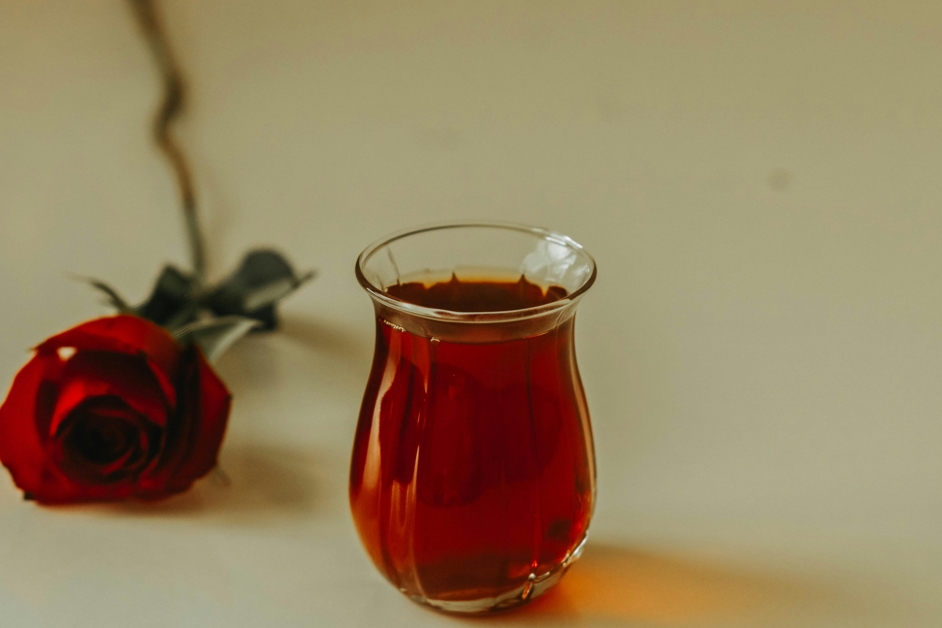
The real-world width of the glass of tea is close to 5 centimeters.
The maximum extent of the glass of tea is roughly 9 centimeters.
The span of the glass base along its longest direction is 4 centimeters.
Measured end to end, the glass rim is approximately 5 centimeters.
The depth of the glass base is 34 centimeters.
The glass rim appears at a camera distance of 31 centimeters.
